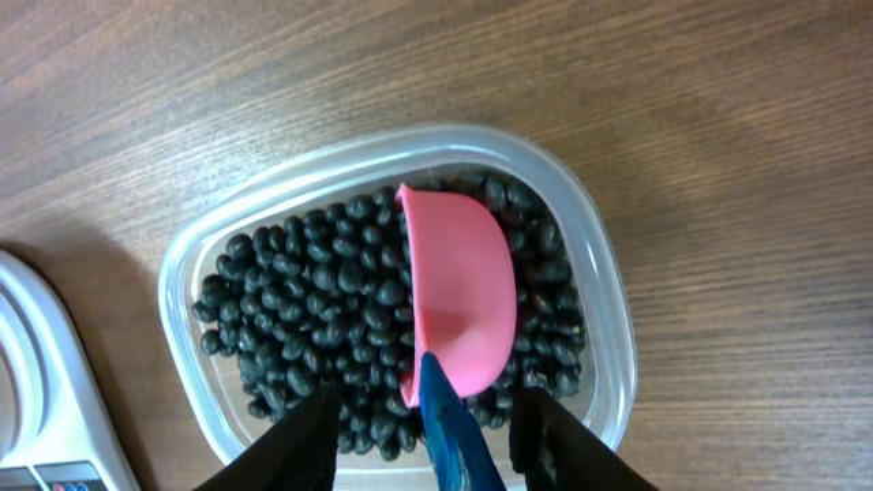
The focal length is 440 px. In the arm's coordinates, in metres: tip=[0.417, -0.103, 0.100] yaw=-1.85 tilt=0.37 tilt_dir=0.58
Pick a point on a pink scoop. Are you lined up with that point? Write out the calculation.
Pink scoop: pixel (464, 295)
Where the gripper would land: (466, 343)
Error right in the image ≈ -0.001 m
Error up in the image ≈ 0.012 m
Image right, in the arm's axes = (cos(yaw), sin(yaw)) = (cos(-1.85), sin(-1.85)) = (-0.276, -0.961)
Image up, in the arm's axes = (-sin(yaw), cos(yaw)) = (0.961, -0.276)
Move = error right × image right + error up × image up = -0.001 × (-0.276, -0.961) + 0.012 × (0.961, -0.276) = (0.012, -0.002) m
Target = tip + move = (0.417, -0.103) + (0.012, -0.002) = (0.429, -0.105) m
Length of the move = √(0.012² + (-0.002)²) = 0.012 m
Lined up (within 0.02 m)? 0.012 < 0.02, so yes
